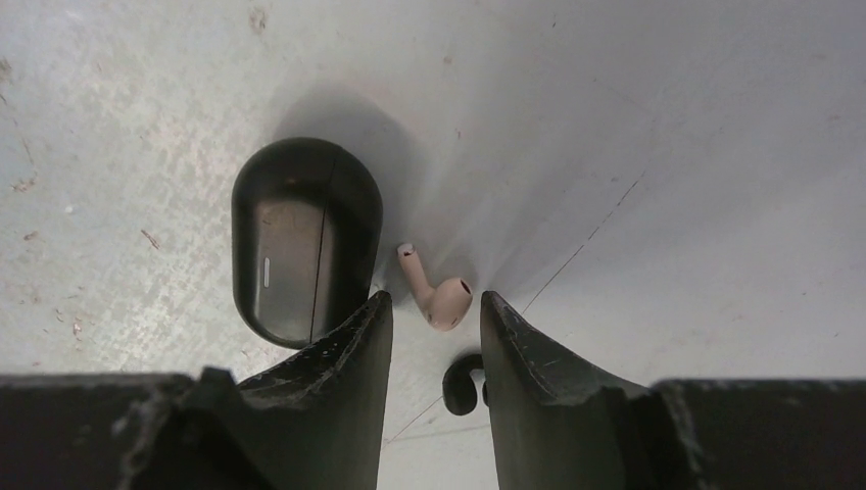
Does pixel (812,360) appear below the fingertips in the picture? Yes
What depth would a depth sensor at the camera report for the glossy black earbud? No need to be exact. 164mm
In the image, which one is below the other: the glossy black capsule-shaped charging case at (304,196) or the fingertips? The fingertips
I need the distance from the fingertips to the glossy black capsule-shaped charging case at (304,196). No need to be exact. 61mm
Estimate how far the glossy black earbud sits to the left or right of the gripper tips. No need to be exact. Right: 9mm
